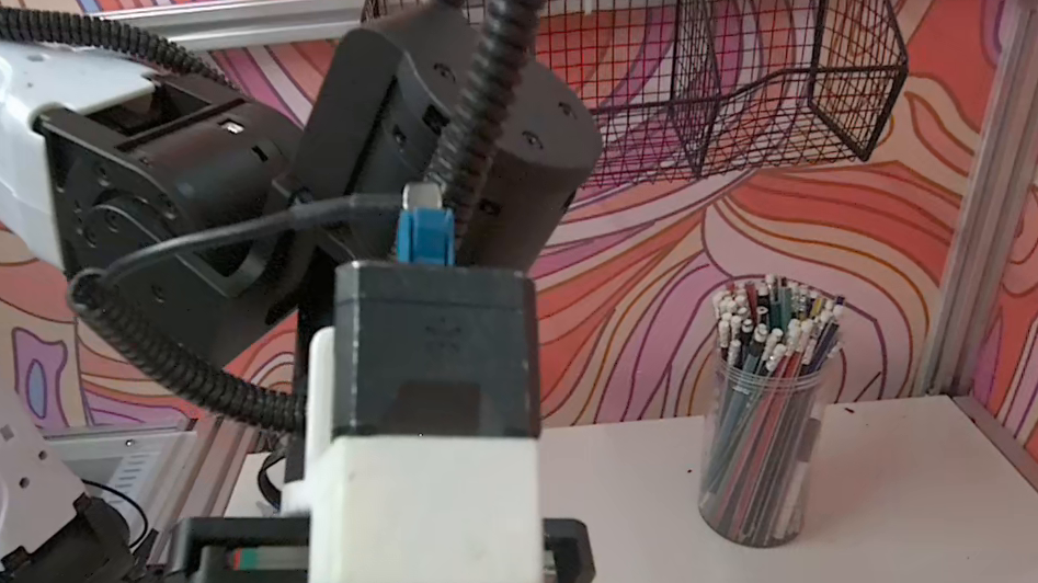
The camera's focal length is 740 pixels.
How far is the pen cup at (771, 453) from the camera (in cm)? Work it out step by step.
Real size ≈ 7.6 cm
Edge pixels: (705, 444), (809, 459)
Size in pixels = √((809 − 705)² + (459 − 444)²) = 105 px
Depth = focal length × real size ÷ size in pixels = 740 × 7.6 ÷ 105 = 53.6 cm
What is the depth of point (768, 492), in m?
0.570
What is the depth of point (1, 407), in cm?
41.5
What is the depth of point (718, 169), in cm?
66.3
